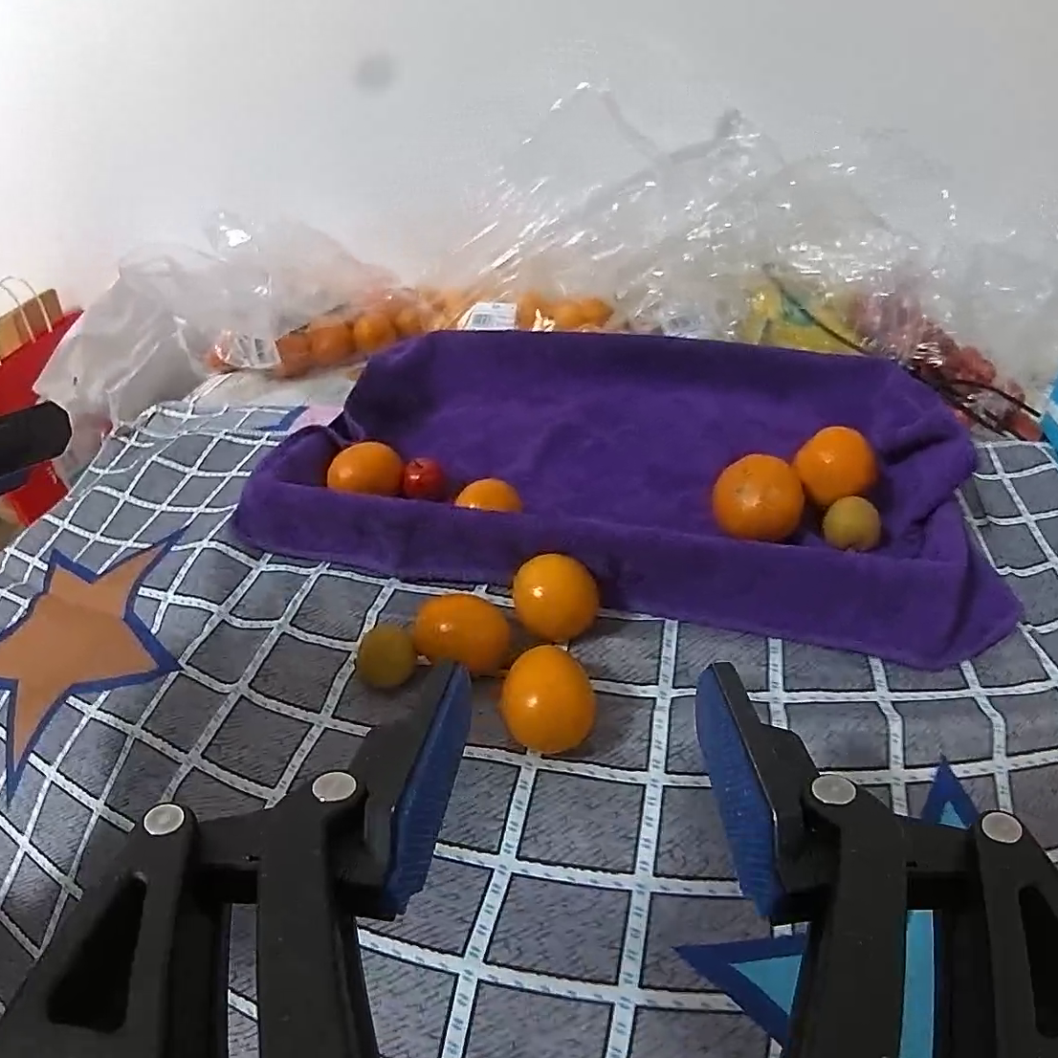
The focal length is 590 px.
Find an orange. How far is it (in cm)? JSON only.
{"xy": [760, 498], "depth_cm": 25.0}
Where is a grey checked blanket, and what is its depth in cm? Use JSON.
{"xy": [552, 999], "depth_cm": 12.2}
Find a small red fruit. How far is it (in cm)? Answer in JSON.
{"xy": [425, 481], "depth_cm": 29.7}
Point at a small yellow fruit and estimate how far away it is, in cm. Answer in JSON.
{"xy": [387, 653], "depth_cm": 21.3}
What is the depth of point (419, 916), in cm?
14.3
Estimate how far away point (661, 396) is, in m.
0.380
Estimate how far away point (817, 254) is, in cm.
36.2
